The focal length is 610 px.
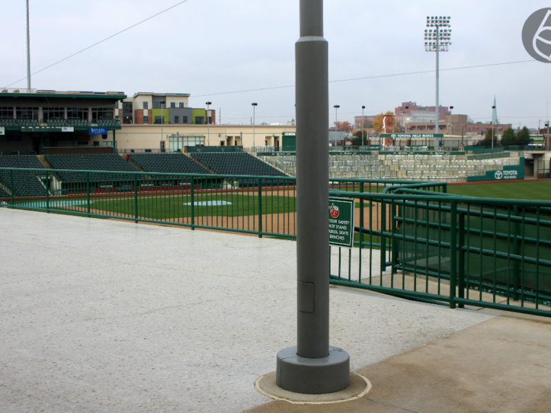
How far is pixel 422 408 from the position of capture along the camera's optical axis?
4094 mm

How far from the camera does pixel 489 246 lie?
277 inches

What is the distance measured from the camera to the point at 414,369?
4840 mm

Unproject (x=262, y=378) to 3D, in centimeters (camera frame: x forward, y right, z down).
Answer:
(473, -10, 134)

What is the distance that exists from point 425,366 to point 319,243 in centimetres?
144

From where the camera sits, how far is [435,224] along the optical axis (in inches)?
290

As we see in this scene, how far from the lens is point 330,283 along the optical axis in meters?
8.02

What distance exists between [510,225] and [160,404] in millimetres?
4628

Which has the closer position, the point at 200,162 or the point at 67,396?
the point at 67,396

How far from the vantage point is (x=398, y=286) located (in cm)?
821

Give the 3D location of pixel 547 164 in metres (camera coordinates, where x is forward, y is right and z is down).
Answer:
(75.56, 34.02, -5.20)

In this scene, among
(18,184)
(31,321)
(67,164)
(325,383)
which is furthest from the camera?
(67,164)

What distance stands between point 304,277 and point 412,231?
11.9 feet

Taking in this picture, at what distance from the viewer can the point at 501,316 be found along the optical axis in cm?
648

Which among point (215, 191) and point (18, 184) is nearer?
point (215, 191)

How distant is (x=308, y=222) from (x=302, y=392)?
1.23 meters

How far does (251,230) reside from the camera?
12.7 meters

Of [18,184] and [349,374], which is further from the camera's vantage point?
[18,184]

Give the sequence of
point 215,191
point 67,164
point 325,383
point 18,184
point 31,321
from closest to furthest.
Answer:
point 325,383 < point 31,321 < point 215,191 < point 18,184 < point 67,164

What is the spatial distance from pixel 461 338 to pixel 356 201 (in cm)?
293

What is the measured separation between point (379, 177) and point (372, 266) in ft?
167

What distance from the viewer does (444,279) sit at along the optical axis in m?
8.27

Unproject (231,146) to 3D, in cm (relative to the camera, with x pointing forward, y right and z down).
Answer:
(7300, -536, -719)
